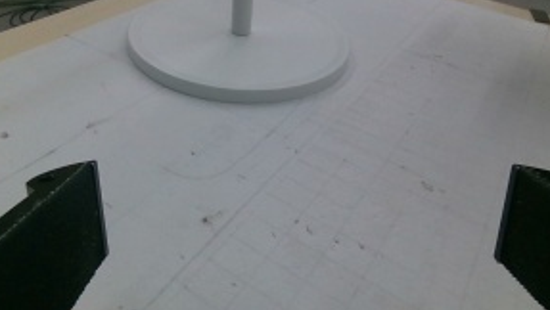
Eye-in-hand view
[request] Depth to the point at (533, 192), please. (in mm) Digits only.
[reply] 85
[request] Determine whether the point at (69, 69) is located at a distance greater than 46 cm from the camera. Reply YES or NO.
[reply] NO.
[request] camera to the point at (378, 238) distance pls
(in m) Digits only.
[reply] 0.240
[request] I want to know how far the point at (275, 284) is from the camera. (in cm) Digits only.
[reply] 21.0
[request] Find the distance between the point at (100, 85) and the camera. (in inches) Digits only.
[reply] 12.8
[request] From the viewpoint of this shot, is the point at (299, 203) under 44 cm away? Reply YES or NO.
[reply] YES.
